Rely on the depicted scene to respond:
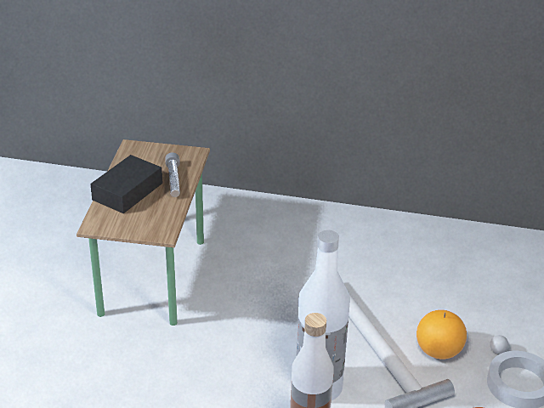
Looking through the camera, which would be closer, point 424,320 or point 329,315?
point 329,315

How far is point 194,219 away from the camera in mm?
1972

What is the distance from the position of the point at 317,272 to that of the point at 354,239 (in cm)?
46.2

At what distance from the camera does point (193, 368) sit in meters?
1.66

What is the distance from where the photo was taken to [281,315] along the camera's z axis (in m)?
1.76

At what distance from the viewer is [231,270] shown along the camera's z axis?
1.85 metres

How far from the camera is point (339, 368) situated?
1573 mm

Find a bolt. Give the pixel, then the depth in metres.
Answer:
(173, 172), 1.721 metres

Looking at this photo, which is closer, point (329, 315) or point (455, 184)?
point (329, 315)

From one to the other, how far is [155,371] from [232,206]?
1.515 feet

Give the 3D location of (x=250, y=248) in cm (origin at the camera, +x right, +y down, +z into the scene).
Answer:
(-4.0, 8.3, 190.4)

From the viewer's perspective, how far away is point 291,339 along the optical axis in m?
1.71

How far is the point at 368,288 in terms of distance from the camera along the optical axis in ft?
5.97

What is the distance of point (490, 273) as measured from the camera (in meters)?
1.86

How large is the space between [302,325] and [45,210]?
2.257 feet

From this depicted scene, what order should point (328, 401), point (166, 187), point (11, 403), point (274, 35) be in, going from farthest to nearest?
1. point (274, 35)
2. point (166, 187)
3. point (11, 403)
4. point (328, 401)

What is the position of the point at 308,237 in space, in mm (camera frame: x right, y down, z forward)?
(68, 63, 1934)

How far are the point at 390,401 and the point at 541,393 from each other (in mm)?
239
